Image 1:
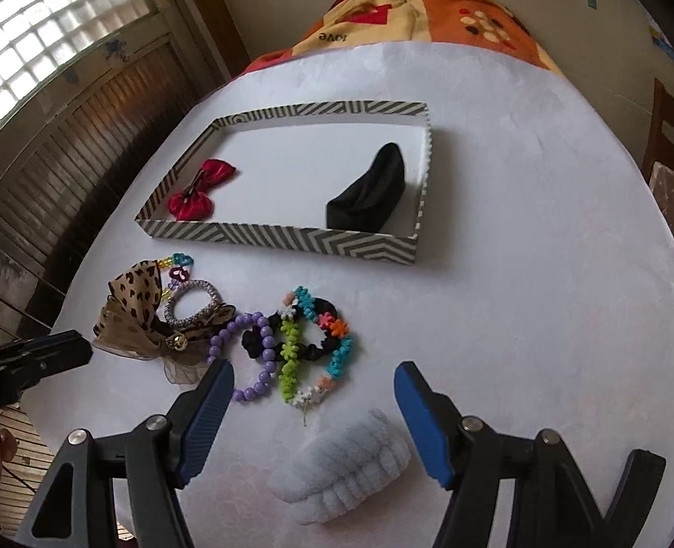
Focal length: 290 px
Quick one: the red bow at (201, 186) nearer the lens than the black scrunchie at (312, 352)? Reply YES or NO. NO
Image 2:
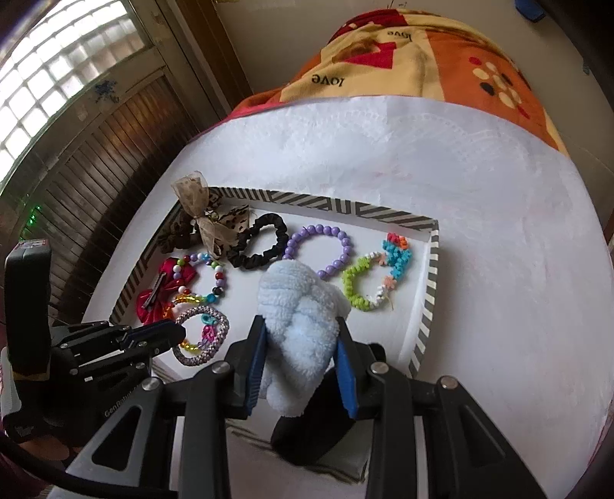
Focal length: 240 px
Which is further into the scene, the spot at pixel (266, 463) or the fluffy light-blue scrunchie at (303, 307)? the spot at pixel (266, 463)
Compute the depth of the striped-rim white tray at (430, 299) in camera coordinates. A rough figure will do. approx. 158 mm
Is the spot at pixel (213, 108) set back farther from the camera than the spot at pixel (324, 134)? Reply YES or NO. YES
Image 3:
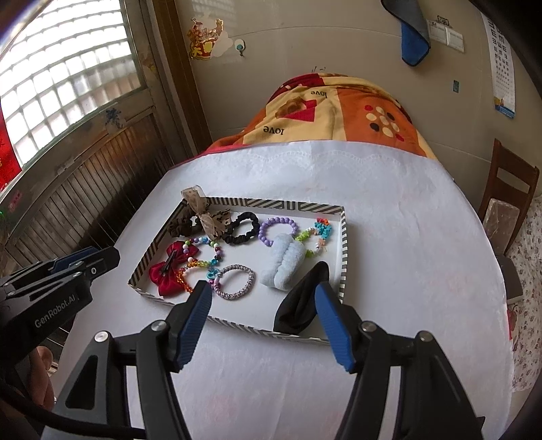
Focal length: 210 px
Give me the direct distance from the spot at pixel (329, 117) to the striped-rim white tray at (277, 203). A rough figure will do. approx. 297 mm
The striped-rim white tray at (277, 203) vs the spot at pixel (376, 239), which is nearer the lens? the spot at pixel (376, 239)
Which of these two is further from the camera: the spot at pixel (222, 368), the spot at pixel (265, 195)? the spot at pixel (265, 195)
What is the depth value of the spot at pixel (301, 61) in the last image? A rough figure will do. approx. 518 mm
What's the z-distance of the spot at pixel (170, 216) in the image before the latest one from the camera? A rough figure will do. approx. 296 mm
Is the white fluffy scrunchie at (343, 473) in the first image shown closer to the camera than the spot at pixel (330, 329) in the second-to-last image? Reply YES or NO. NO
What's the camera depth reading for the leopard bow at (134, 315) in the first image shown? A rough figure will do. approx. 178 mm
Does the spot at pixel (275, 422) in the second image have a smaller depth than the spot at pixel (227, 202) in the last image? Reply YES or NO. YES
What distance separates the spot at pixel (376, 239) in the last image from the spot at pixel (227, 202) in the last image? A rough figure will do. approx. 289 mm
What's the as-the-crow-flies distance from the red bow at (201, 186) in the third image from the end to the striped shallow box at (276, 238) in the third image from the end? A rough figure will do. approx. 167 mm
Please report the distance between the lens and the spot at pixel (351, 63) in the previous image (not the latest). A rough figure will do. approx. 272 mm
